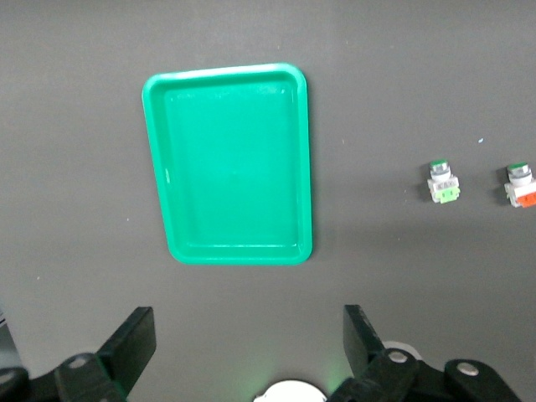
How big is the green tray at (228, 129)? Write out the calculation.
True size ≈ 33.0 cm
Opposite edges: (223, 68), (232, 264)
Size in pixels = √((232 − 223)² + (264 − 68)²) = 196 px
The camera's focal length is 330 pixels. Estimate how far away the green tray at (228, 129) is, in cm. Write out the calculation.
Distance from the camera = focal length × true size ÷ size in pixels = 330 × 33.0 ÷ 196 = 55.6 cm
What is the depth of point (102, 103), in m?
0.561
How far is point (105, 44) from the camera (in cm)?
52.9
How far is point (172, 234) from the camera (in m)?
0.587
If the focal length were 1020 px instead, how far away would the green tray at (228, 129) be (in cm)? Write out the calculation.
Distance from the camera = focal length × true size ÷ size in pixels = 1020 × 33.0 ÷ 196 = 171.7 cm
